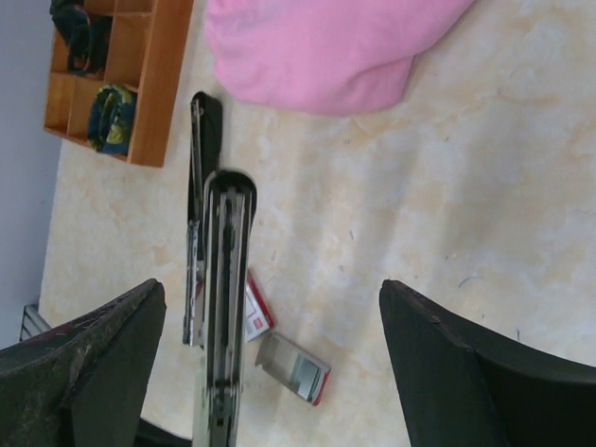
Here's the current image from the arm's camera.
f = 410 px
Q: Do we move right or left to line up with the pink cloth located at (x=314, y=56)?
A: Right
Q: If the hand keeps moving straight where it points, how far until the fingertips are level with the pink cloth located at (x=314, y=56)? Give it in cm.
A: Roughly 24.3 cm
